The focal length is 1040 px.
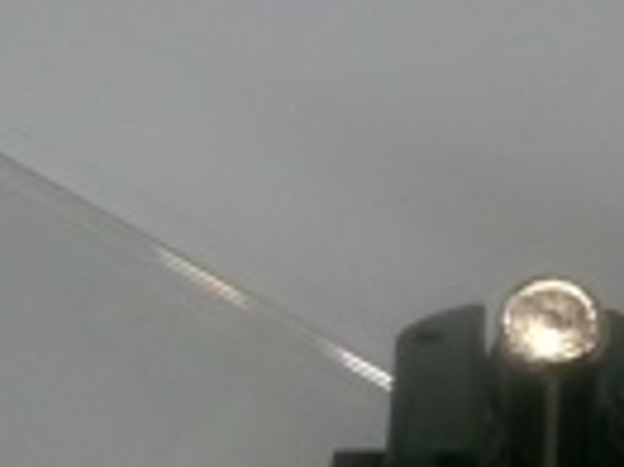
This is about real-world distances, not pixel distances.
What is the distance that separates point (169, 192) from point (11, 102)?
0.036m

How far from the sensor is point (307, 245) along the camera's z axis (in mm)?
152

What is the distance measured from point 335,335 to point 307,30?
58mm

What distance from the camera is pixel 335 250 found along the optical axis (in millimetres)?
150

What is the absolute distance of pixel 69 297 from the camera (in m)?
0.156

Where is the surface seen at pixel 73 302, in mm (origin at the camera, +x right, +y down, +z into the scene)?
(-34, 10, 155)

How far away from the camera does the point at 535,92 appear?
0.159 metres

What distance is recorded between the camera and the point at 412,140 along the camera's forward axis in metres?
0.159

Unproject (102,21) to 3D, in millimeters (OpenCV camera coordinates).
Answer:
(-35, -36, 188)

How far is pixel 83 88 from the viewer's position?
0.180 m

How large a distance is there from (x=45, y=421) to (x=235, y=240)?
0.121ft

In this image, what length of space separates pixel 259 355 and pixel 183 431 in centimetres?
1.5

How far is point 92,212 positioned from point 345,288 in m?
0.043

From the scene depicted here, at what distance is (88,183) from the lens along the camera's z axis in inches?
6.60

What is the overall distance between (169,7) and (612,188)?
0.277ft

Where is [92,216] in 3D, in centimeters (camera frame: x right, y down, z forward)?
(-3.3, -0.2, 16.4)

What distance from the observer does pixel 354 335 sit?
14.2 cm

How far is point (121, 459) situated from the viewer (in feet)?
0.455
